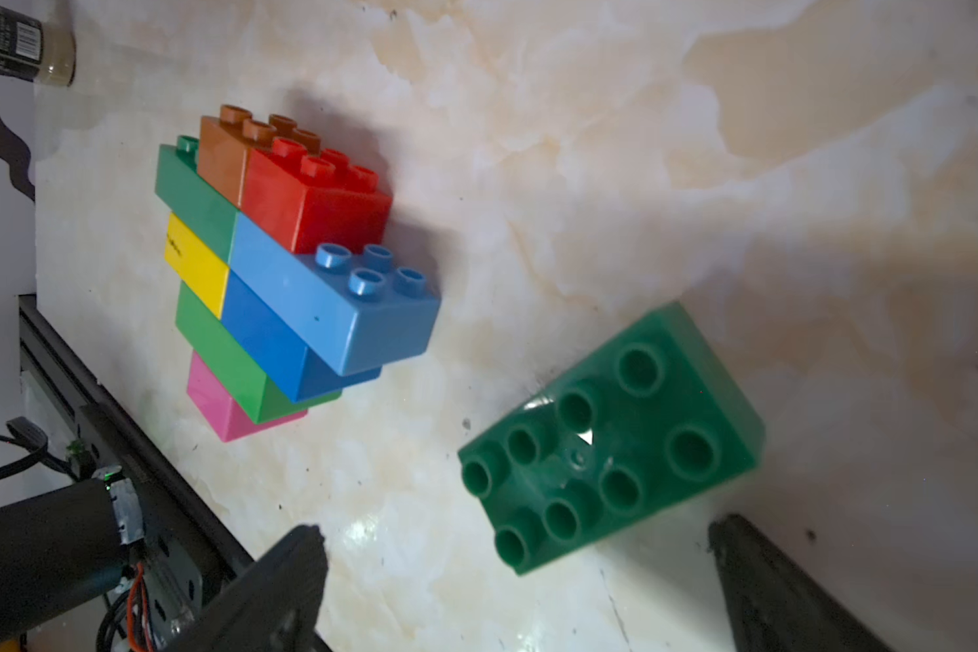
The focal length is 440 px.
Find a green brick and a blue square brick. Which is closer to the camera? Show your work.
Green brick: at (642, 429), depth ≈ 8.7 cm
Blue square brick: at (358, 306), depth ≈ 11.7 cm
Depths: 8.7 < 11.7
Closer to the camera: green brick
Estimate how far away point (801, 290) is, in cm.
8.9
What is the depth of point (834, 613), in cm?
6.6
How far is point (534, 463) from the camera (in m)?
0.098
